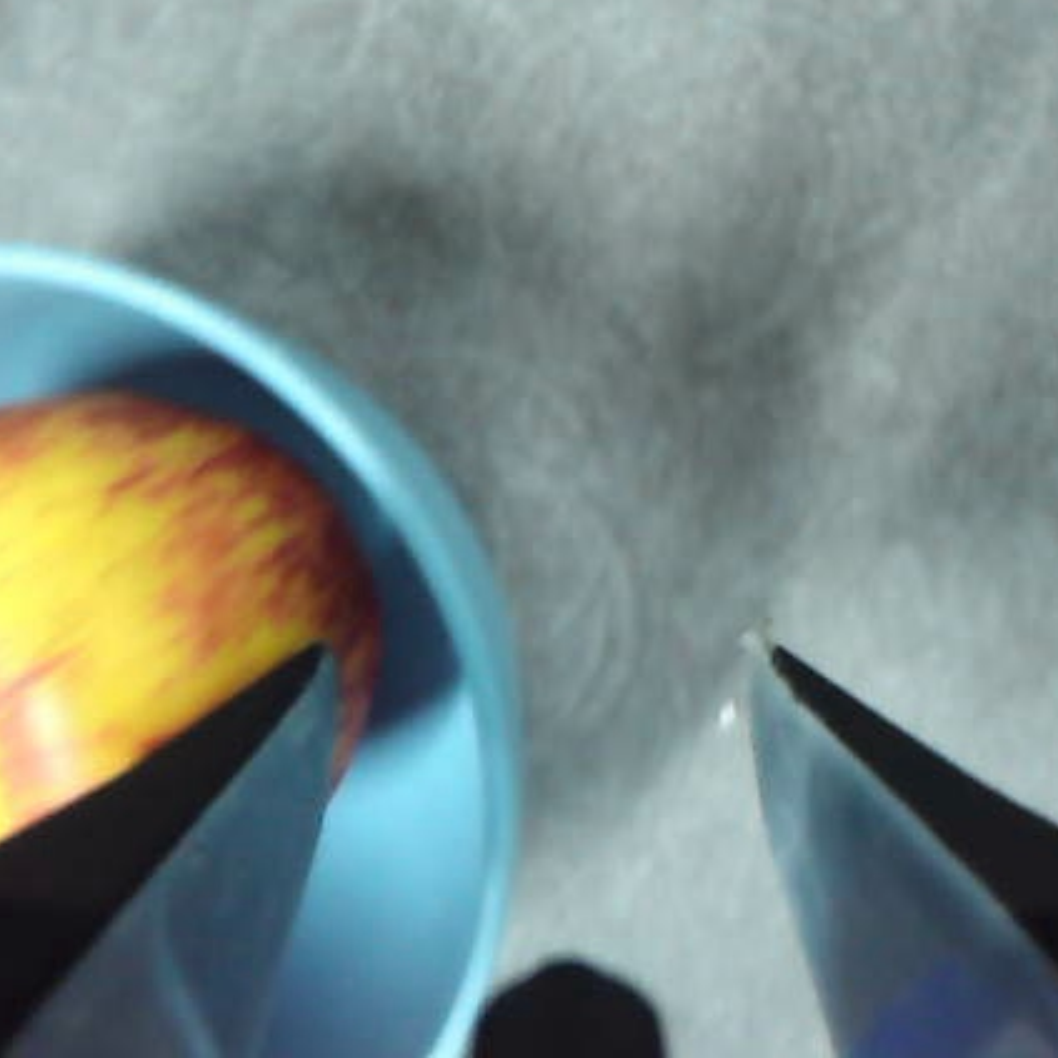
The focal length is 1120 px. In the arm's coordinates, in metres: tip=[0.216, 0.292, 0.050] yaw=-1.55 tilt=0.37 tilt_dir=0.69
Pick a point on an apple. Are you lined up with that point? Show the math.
Apple: at (28, 589)
Where the gripper would land: (551, 671)
Error right in the picture ~ -0.048 m
Error up in the picture ~ 0.013 m
Picture right, in the arm's axes = (cos(yaw), sin(yaw)) = (cos(-1.55), sin(-1.55)) = (0.021, -1.000)
Picture up, in the arm's axes = (-sin(yaw), cos(yaw)) = (1.000, 0.021)
Move = error right * picture right + error up * picture up = -0.048 * (0.021, -1.000) + 0.013 * (1.000, 0.021) = (0.012, 0.048) m
Target = tip + move = (0.216, 0.292) + (0.012, 0.048) = (0.228, 0.340) m
Length of the move = sqrt(0.012**2 + 0.048**2) = 0.049 m
Lined up (within 0.02 m)? 0.049 >= 0.02, so no
